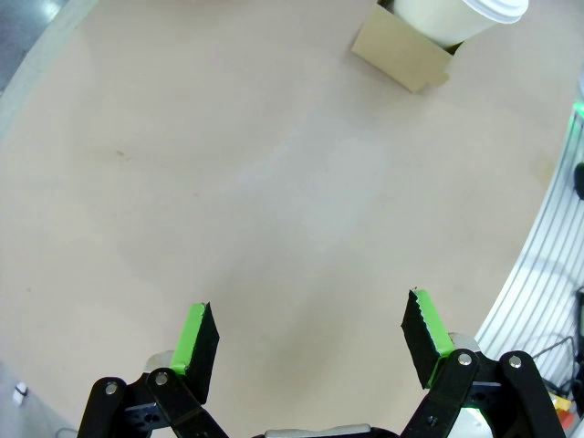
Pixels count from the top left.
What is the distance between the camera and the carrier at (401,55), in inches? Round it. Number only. 11
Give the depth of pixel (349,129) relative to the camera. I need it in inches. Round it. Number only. 13
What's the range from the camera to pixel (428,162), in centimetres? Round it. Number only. 32
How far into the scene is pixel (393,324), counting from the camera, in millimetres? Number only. 322
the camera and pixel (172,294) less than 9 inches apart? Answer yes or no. No.
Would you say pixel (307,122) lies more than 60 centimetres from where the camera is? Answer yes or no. No.
